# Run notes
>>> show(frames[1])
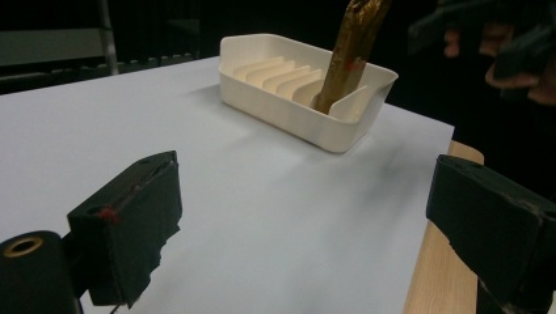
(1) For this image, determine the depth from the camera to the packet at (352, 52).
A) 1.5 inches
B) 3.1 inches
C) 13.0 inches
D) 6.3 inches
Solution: C
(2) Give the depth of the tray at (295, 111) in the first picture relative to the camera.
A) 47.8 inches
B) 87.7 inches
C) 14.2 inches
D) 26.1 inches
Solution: C
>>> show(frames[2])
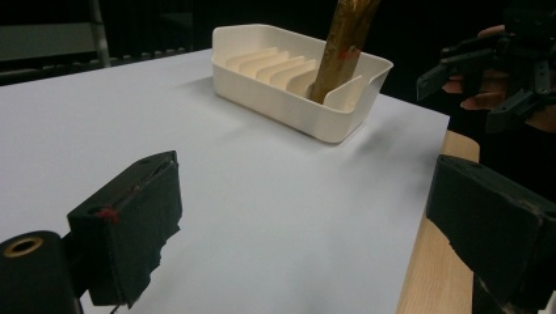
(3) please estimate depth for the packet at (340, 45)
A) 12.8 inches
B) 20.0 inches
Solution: A
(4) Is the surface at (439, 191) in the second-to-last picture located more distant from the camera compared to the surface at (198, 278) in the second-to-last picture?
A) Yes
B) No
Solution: B
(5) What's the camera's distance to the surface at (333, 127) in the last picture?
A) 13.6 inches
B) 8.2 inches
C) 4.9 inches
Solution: A
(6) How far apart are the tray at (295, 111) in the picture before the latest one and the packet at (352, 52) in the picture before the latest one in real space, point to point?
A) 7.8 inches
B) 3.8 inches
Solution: B
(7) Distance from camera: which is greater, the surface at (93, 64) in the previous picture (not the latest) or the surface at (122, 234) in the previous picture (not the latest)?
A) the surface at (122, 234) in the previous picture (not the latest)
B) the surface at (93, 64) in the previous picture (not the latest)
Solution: B
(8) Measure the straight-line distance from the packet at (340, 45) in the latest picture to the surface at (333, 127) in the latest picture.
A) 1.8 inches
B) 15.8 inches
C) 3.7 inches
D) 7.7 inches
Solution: C
